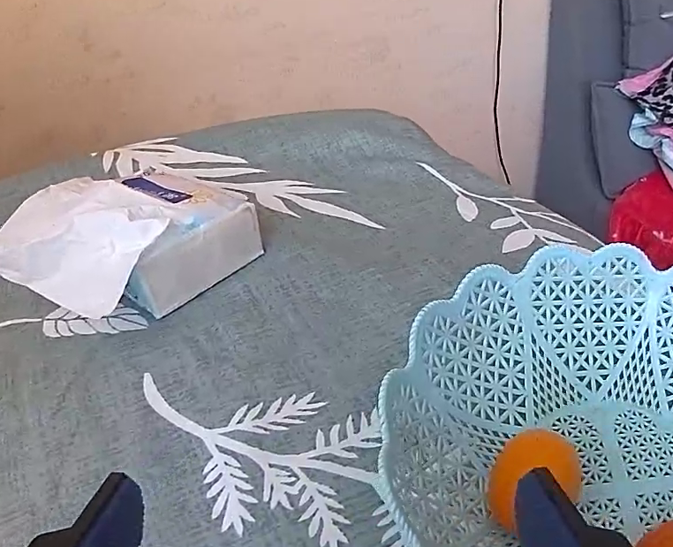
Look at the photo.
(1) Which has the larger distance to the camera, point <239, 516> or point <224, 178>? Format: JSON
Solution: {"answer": "point <224, 178>"}
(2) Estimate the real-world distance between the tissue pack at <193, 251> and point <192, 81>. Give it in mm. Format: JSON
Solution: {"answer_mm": 902}
